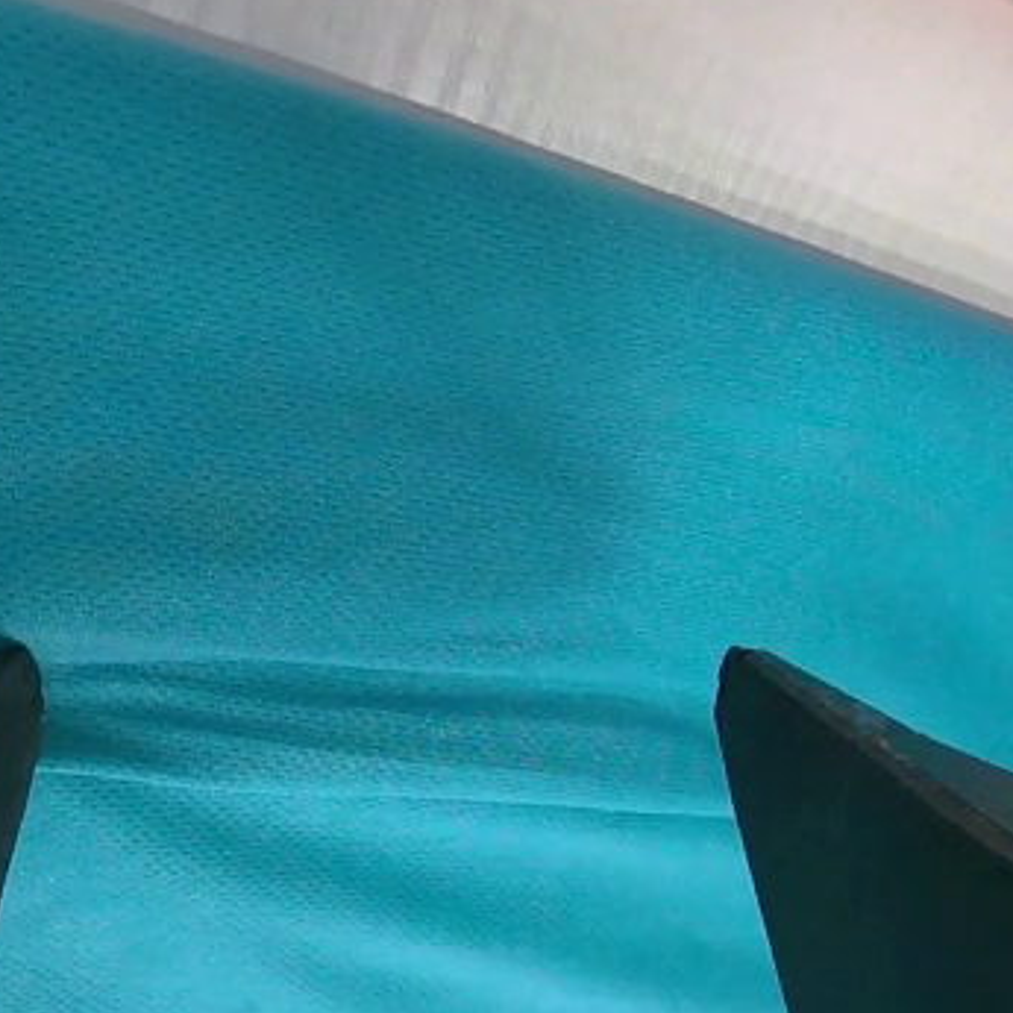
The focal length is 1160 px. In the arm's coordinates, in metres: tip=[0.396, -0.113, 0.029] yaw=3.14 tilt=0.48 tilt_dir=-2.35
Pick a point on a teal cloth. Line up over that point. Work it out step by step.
Teal cloth: at (374, 450)
Spot straight below the gripper: (354, 639)
Gap right in the picture ≈ 0.005 m
Gap up in the picture ≈ 0.025 m
Picture right, in the arm's axes = (cos(yaw), sin(yaw)) = (cos(3.14), sin(3.14)) = (-1.000, 0.002)
Picture up, in the arm's axes = (-sin(yaw), cos(yaw)) = (-0.002, -1.000)
Move = gap right × picture right + gap up × picture up = 0.005 × (-1.000, 0.002) + 0.025 × (-0.002, -1.000) = (-0.005, -0.025) m
New position = tip + move = (0.396, -0.113) + (-0.005, -0.025) = (0.391, -0.138) m
Distance to move = √((-0.005)² + (-0.025)²) = 0.025 m
Lined up before moving (within 0.02 m)? 0.025 ≥ 0.02, so no
